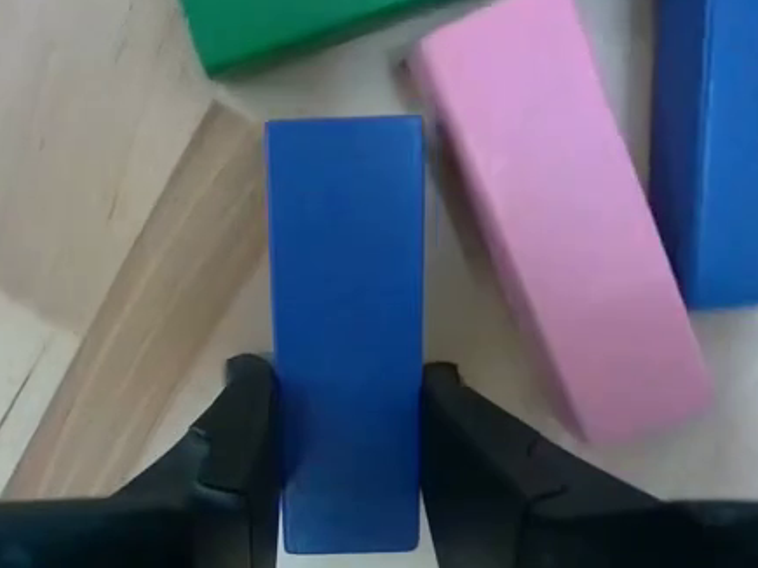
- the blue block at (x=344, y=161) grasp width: 0.9 in
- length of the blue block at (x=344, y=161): 2.8 in
